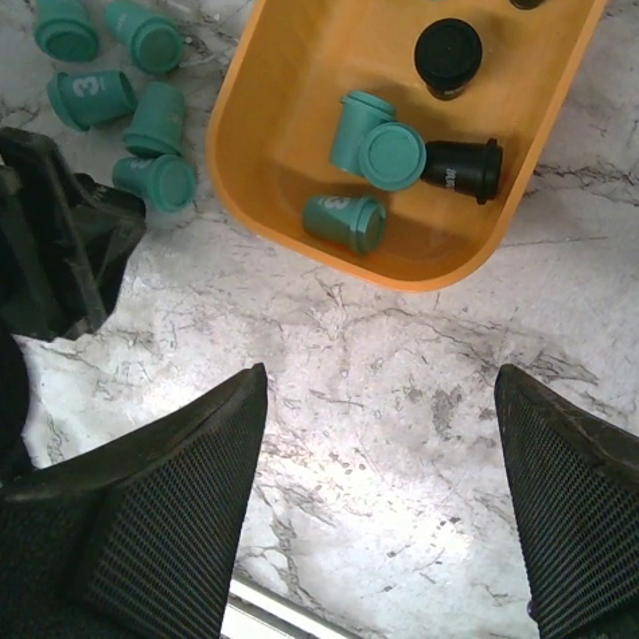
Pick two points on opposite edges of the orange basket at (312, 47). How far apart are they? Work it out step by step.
True size ≈ 16.2 cm
Edge pixels: (243, 39), (538, 158)
Size in pixels = √((538 - 243)² + (158 - 39)²) = 318 px
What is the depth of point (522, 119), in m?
0.311
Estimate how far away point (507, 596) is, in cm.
32.8
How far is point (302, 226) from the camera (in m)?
0.319
